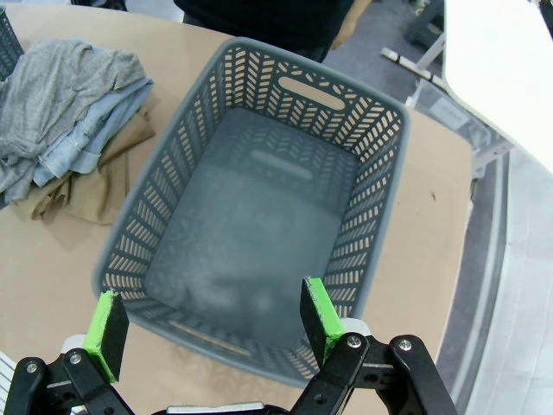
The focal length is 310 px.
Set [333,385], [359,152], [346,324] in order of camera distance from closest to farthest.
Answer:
[333,385] < [346,324] < [359,152]

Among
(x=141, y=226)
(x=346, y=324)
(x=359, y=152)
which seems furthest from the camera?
(x=359, y=152)

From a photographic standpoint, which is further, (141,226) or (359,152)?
(359,152)

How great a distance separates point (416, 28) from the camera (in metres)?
1.674

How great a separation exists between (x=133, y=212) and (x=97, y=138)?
5.07 inches

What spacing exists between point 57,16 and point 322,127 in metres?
0.618

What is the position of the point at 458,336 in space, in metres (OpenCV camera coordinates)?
(0.915, 0.612, 1.302)

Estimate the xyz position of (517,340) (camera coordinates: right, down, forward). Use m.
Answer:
(1.074, 0.558, 1.011)

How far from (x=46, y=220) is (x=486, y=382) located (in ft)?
5.462

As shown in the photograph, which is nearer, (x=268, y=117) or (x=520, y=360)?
(x=268, y=117)

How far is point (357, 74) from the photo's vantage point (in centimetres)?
158.1

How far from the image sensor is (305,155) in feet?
1.405

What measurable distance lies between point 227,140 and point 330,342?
0.358m

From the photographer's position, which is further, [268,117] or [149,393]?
[268,117]

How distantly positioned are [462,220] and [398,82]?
1.477 metres

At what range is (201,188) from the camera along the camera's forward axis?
396mm

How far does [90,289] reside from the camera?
34.5 cm

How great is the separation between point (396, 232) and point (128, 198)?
13.49 inches

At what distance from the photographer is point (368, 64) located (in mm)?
1619

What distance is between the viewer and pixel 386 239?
0.412m

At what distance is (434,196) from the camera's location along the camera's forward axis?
441 millimetres

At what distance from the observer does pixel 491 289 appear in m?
1.327

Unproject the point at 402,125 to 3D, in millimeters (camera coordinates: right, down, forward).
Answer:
(144, -103, 329)
